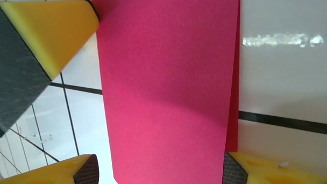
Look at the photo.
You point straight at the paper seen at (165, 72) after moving 0.4 centimeters right and 2.8 centimeters up.
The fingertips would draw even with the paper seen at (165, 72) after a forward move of 3.5 centimeters.
